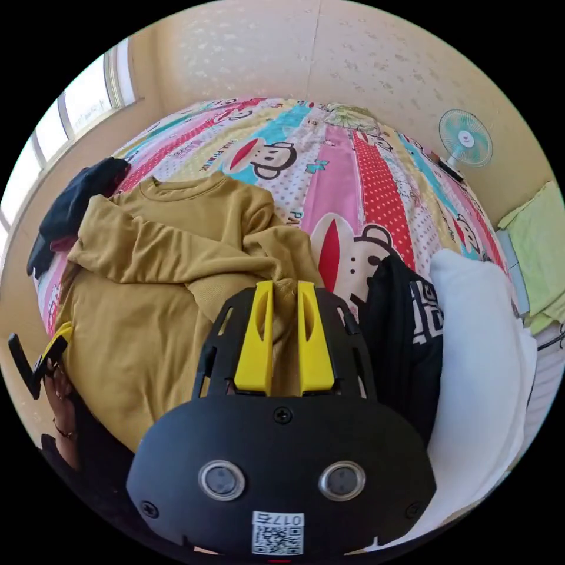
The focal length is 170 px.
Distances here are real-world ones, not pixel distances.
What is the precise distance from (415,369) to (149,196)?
1.775ft

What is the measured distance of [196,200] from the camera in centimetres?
26.0

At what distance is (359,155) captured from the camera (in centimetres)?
40.6

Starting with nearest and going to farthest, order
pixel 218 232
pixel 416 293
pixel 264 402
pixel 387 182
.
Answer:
pixel 264 402, pixel 416 293, pixel 218 232, pixel 387 182

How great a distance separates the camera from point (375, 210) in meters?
0.294

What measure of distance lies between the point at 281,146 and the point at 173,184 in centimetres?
31.8

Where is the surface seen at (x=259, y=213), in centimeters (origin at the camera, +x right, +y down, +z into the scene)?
(-3.9, -11.9, 24.4)

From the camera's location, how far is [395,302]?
0.180 metres

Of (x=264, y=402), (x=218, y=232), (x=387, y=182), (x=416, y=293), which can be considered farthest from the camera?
(x=387, y=182)

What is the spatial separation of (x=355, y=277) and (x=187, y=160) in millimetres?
519

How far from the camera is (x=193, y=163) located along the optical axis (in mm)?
332

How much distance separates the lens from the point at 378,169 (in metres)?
0.374

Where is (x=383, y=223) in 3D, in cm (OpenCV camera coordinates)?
(20.0, -13.2, 28.5)

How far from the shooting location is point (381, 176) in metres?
0.357

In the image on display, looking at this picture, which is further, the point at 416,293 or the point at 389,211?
the point at 389,211

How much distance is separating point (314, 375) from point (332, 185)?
1.257 feet

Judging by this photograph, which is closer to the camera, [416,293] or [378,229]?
[416,293]

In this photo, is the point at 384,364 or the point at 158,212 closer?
the point at 384,364

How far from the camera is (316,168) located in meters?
0.347

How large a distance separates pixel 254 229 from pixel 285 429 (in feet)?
0.809

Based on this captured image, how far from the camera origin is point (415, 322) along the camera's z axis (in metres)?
0.152

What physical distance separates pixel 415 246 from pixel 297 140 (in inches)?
18.70

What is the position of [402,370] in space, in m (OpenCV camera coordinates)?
(0.129, 0.089, 0.141)
